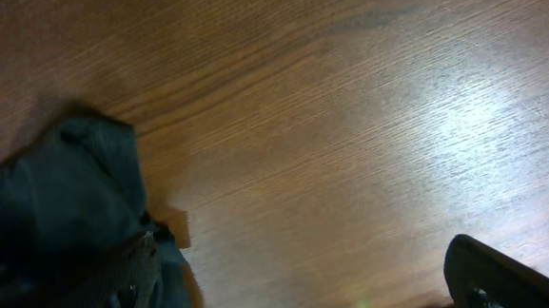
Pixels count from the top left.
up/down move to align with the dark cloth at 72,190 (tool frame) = down by 7 cm
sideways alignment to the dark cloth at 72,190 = left by 18 cm
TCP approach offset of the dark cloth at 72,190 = 12 cm
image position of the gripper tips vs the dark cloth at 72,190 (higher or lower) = lower
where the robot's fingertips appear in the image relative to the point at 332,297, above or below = above
